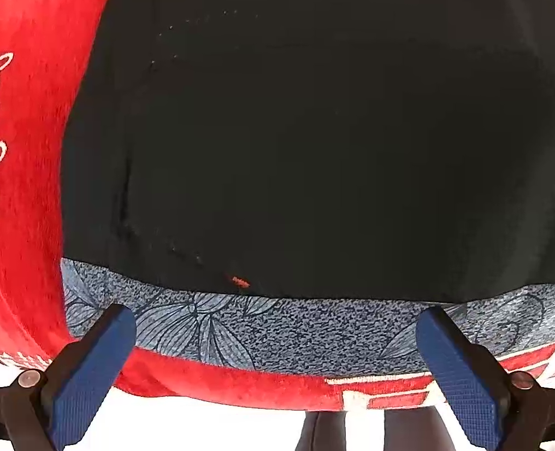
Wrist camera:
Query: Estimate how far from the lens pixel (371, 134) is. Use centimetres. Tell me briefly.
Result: Pixel (371, 134) appears at a camera distance of 13.6 centimetres.
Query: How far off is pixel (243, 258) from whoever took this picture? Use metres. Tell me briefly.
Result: Pixel (243, 258) lies at roughly 0.150 metres from the camera.
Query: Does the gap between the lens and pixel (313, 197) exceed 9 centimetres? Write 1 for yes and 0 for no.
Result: 1
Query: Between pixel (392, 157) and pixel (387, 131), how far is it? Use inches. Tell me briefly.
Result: The segment joining pixel (387, 131) and pixel (392, 157) has a length of 0.5 inches.
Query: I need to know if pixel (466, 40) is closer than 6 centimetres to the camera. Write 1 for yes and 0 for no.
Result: 0
